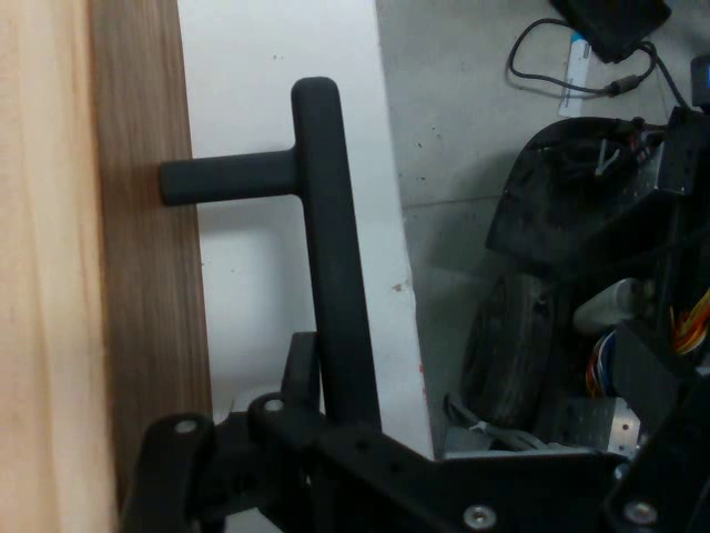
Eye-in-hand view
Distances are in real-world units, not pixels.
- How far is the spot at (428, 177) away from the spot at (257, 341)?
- 84.3 cm
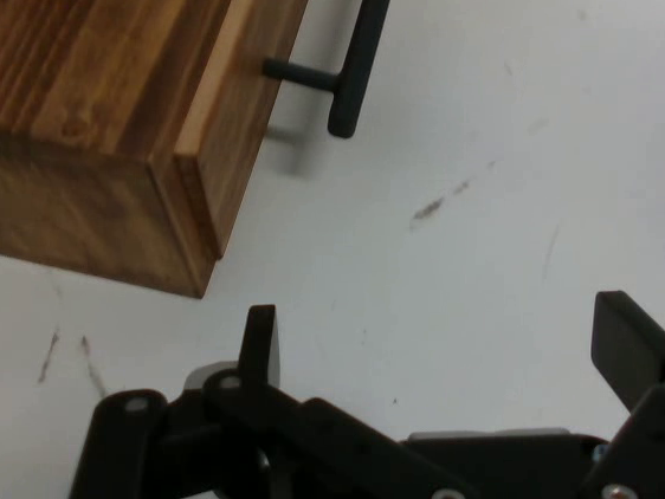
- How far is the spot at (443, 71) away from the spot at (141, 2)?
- 22.3 cm
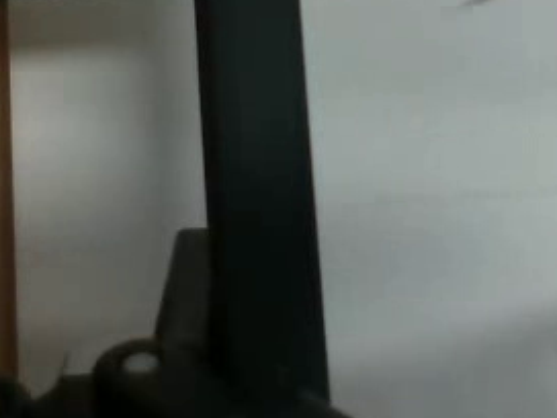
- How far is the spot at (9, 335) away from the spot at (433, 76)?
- 9.5 cm
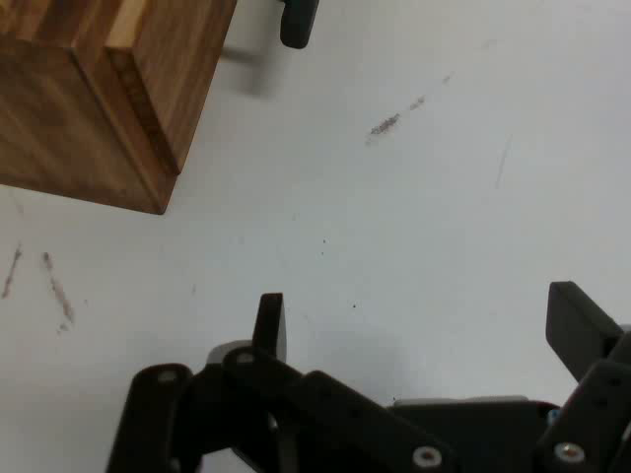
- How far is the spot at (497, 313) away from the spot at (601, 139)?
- 13.0 cm
